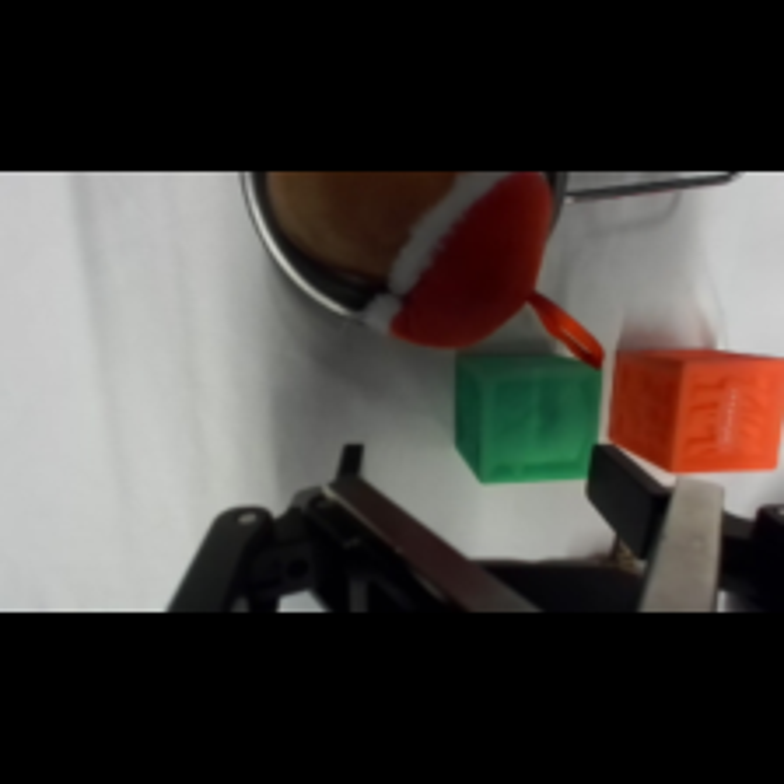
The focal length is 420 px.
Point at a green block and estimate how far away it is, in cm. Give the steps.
Location: (526, 414)
Opposite edges: (456, 418), (596, 418)
Apparent size = 596 - 456 = 140 px
Real size ≈ 6.7 cm
Distance = focal length * real size / apparent size = 420 * 6.7 / 140 = 20.1 cm
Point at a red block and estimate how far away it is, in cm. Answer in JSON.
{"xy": [698, 407], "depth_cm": 18.6}
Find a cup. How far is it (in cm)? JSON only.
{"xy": [316, 264], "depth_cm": 17.0}
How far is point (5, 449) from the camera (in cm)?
22.3
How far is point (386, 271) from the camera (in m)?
0.156
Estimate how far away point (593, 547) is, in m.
0.258
